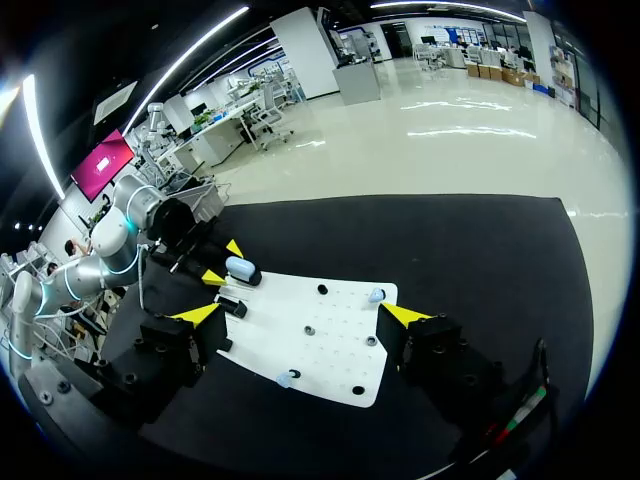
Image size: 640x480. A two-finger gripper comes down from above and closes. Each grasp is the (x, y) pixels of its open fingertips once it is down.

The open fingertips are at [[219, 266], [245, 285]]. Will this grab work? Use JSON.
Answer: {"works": false, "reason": "slips"}

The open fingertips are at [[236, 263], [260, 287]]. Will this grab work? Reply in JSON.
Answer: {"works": true}

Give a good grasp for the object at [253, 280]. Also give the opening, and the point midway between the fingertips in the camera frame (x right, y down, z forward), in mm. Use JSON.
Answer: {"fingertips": [[241, 286], [254, 262]], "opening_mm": 47, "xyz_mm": [-99, 67, 336]}

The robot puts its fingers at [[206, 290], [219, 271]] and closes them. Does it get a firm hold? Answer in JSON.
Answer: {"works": true}

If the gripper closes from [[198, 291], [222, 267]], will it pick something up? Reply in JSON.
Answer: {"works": true}

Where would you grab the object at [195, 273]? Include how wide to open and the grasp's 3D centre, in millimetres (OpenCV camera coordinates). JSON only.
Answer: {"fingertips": [[204, 289], [217, 269]], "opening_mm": 43, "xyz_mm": [-165, 79, 329]}

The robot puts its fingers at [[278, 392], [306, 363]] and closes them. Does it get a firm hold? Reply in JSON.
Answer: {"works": true}

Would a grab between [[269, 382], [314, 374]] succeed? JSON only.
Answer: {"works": true}

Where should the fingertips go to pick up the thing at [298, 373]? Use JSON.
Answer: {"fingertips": [[275, 380], [307, 377]]}

